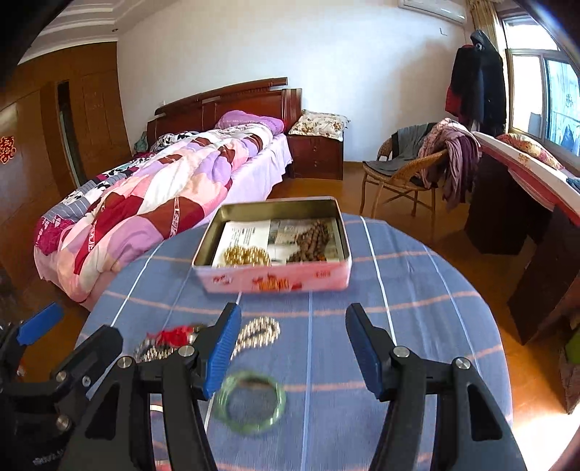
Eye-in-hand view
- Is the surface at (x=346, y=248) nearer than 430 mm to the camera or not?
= yes
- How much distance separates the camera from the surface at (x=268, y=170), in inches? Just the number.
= 57.7
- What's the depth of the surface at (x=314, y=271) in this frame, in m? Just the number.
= 0.252
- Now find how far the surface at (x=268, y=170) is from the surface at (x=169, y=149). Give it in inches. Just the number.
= 27.9
